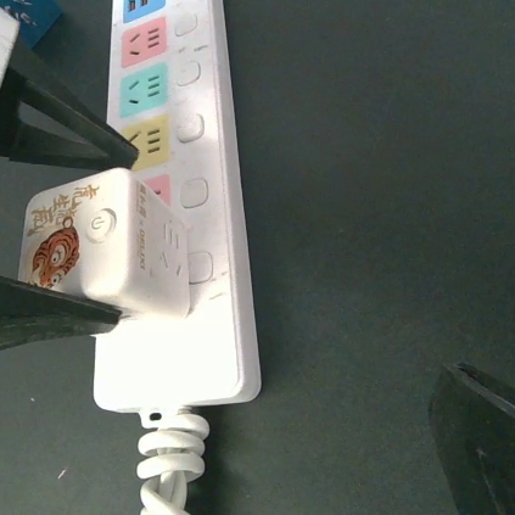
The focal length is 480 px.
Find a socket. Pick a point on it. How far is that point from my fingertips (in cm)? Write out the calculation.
Where the fingertips would meet: pixel (212, 390), depth ≈ 9.6 cm
Socket: pixel (145, 40), depth ≈ 31.6 cm
Ahead = object depth − fingertip depth = 31.6 − 9.6 = 22.0 cm
Right of the fingertips ≈ -3.8 cm
Down from the fingertips ≈ -15.5 cm
Distance = √(ahead² + right² + down²) = √(22.0² + (-3.8)² + (-15.5)²) = 27.2 cm
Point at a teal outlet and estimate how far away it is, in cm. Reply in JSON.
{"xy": [145, 88], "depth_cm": 29.7}
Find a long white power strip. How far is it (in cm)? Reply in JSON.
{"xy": [158, 365], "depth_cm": 21.9}
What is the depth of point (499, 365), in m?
0.19
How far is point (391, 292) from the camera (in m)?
0.22
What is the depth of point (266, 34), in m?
0.31
